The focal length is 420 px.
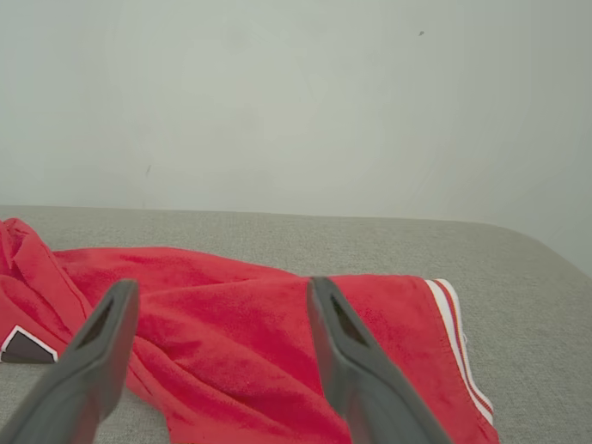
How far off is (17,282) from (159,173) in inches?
16.43

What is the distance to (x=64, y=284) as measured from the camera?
257 mm

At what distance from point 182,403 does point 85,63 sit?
1.841 ft

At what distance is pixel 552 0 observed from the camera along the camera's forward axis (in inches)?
24.91

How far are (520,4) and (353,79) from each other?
0.231 meters

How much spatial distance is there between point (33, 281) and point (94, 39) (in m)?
0.448

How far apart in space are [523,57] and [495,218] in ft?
0.773

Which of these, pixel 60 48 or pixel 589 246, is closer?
pixel 60 48

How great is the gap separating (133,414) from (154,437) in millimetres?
19

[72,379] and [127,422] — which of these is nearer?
[72,379]

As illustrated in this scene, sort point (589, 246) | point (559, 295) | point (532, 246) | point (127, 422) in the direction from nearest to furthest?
point (127, 422), point (559, 295), point (532, 246), point (589, 246)

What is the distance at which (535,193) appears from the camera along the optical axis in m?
0.728

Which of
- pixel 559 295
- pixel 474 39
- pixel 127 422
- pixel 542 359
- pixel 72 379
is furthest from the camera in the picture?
pixel 474 39

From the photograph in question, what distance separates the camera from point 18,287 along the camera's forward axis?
251 millimetres

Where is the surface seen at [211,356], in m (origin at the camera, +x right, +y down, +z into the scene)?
(-0.045, 0.073, 0.218)

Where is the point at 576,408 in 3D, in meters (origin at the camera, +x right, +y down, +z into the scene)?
(0.170, 0.113, 0.260)

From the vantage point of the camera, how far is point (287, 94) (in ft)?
2.093

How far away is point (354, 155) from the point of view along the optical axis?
0.678m

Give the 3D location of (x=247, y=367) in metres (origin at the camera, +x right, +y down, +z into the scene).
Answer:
(-0.025, 0.078, 0.216)

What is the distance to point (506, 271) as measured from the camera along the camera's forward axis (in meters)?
0.431

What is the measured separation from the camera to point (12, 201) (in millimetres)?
645

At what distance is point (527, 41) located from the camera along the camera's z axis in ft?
2.124
